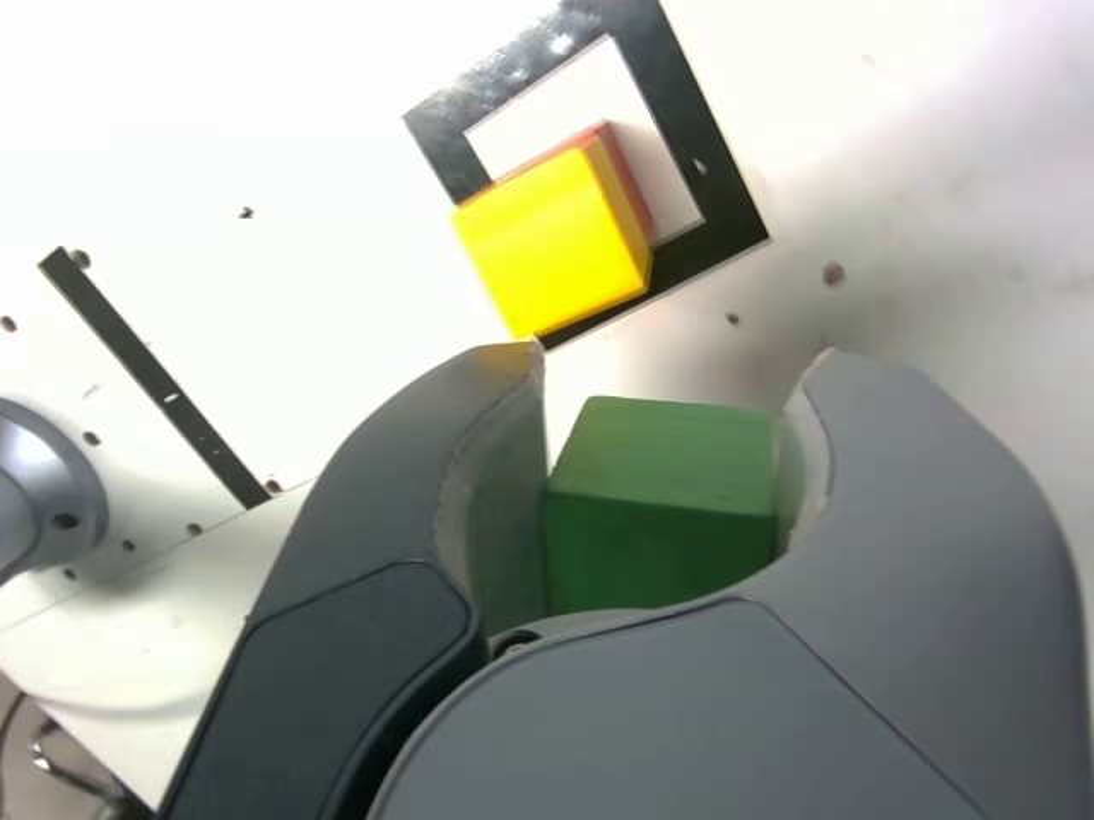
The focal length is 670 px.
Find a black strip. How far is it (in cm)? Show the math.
Pixel: (62, 272)
Opposite edges: (50, 256), (258, 503)
Size in the image = √((258 − 50)² + (503 − 256)²) = 323 px
Physical size ≈ 14.9 cm
Distance = focal length × physical size ÷ size in the image = 670 × 14.9 ÷ 323 = 30.9 cm
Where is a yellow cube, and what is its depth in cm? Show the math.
Pixel: (556, 243)
Opposite edges: (525, 170), (588, 314)
Size in the image = √((588 − 525)² + (314 − 170)²) = 157 px
Physical size ≈ 4.1 cm
Distance = focal length × physical size ÷ size in the image = 670 × 4.1 ÷ 157 = 17.5 cm
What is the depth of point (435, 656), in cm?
6.4
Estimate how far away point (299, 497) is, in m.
0.34
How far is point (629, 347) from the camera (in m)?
0.27
